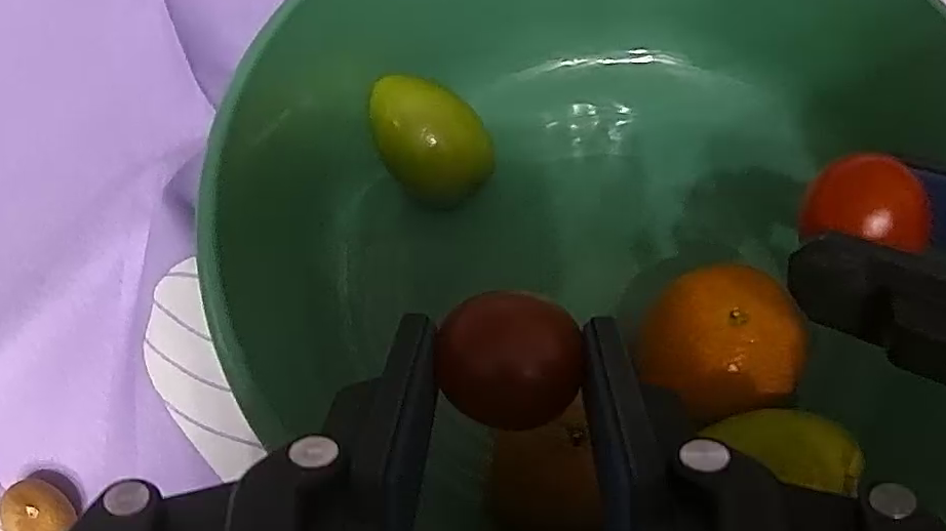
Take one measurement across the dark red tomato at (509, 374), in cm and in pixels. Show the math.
Actual size: about 2.6 cm
Endpoints: (509, 292), (509, 431)
Size in pixels = 431 - 292 = 139 px
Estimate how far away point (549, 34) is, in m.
0.215
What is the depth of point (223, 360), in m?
0.101
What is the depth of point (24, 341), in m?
0.149
